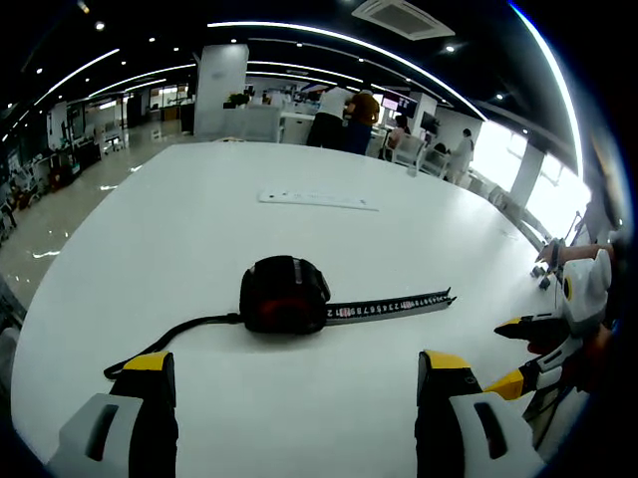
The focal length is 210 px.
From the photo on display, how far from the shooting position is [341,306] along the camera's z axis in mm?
253

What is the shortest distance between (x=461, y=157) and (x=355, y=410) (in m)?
4.47

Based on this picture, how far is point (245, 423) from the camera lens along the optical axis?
0.461 ft

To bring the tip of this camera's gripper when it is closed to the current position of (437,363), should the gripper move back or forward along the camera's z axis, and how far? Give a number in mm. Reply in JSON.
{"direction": "back", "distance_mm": 38}

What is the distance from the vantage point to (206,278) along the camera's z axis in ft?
0.85

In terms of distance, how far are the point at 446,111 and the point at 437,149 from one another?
3.38 m

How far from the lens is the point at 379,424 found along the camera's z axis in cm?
15.2

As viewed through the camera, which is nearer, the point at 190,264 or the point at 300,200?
the point at 190,264

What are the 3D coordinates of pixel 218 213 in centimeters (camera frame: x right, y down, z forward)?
(-16.8, -7.5, 37.6)

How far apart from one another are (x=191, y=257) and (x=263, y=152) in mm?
590

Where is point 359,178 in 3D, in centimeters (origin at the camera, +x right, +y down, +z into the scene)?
(17.9, -25.0, 66.9)

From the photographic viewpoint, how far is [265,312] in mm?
190

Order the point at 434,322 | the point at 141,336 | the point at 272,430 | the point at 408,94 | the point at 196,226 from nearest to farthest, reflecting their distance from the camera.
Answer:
the point at 272,430, the point at 141,336, the point at 434,322, the point at 196,226, the point at 408,94

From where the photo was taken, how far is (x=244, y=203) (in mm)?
419

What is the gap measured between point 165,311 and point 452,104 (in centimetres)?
745.3

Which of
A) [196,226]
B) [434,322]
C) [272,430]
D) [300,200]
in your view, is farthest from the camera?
[300,200]

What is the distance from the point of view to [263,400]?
0.533 ft

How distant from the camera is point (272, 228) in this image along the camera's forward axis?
14.42 inches

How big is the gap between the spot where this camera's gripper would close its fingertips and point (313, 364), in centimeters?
10.4

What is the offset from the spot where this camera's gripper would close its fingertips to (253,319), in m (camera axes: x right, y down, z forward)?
(-0.056, 0.007, 0.082)

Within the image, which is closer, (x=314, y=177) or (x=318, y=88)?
(x=314, y=177)

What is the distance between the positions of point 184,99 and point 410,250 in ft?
21.03

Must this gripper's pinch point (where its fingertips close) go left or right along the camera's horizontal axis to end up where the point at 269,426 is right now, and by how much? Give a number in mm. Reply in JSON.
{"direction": "left", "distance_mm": 37}

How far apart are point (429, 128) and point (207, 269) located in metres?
5.00

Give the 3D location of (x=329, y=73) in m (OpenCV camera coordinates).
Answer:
(0.677, -5.247, 4.490)

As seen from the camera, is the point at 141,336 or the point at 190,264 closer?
the point at 141,336

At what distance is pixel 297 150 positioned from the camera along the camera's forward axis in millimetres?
822
